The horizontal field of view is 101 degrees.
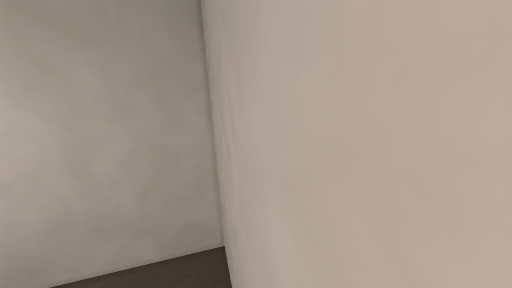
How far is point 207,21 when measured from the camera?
1.015 m

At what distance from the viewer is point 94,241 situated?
1.675 meters

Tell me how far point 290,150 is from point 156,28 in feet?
4.554

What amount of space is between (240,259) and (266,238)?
1.846ft

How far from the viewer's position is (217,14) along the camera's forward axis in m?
0.670

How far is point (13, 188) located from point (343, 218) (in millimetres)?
2057

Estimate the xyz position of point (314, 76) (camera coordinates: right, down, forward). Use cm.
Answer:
(4.9, -5.6, 17.7)

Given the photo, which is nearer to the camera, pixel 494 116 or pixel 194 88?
pixel 494 116

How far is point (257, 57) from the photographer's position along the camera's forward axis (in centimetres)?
32.2

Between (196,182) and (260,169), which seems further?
(196,182)

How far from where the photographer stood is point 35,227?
1.509m

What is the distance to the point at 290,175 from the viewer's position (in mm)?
252

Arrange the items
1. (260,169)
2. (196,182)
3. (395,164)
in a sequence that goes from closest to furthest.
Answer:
1. (395,164)
2. (260,169)
3. (196,182)

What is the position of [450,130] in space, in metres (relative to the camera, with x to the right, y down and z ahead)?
(0.079, -0.005, 0.086)

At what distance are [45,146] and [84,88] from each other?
0.461 metres

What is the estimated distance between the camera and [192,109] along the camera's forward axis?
149.8 cm

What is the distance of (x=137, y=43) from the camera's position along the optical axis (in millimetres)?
1265

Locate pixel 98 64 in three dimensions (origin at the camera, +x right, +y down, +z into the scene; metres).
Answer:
(-0.931, -0.470, 1.252)

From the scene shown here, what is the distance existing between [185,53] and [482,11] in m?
1.486

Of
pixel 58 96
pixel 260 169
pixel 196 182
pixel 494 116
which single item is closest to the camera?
pixel 494 116

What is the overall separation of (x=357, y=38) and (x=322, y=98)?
0.051m

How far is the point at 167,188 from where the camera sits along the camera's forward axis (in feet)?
5.496

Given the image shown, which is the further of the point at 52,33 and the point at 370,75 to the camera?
the point at 52,33
